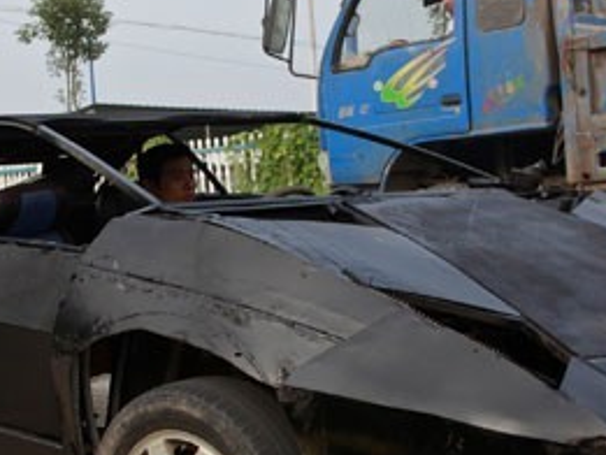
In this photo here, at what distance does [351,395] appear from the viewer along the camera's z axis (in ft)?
9.03

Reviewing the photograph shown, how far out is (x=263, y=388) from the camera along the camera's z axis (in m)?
3.05

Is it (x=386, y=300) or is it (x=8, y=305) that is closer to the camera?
(x=386, y=300)

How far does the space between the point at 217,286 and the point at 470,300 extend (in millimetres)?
630

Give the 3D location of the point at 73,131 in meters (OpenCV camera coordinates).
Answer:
(-0.82, -0.35, 4.50)

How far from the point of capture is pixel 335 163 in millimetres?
8307

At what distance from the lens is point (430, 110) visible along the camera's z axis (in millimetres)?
7784

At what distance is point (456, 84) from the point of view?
7663 mm

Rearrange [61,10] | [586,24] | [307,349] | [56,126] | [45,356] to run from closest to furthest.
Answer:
1. [307,349]
2. [45,356]
3. [56,126]
4. [586,24]
5. [61,10]

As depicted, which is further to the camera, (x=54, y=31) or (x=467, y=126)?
(x=54, y=31)

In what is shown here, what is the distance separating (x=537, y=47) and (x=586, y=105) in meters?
0.53

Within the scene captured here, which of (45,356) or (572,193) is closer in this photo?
(45,356)

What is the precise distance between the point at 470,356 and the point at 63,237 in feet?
7.24

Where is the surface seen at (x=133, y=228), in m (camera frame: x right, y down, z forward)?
(-0.46, 0.00, 3.41)

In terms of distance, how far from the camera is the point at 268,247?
10.2 ft

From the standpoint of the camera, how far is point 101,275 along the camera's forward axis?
3.38 metres

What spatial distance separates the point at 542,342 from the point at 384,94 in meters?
5.22

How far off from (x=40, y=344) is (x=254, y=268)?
75 centimetres

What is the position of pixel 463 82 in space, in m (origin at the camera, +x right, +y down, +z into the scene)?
(0.99, -0.89, 7.64)

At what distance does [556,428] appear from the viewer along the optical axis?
260 cm

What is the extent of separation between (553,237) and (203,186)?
208cm

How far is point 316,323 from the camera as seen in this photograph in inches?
115

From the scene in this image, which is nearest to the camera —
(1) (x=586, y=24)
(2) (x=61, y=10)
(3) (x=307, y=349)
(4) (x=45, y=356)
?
(3) (x=307, y=349)
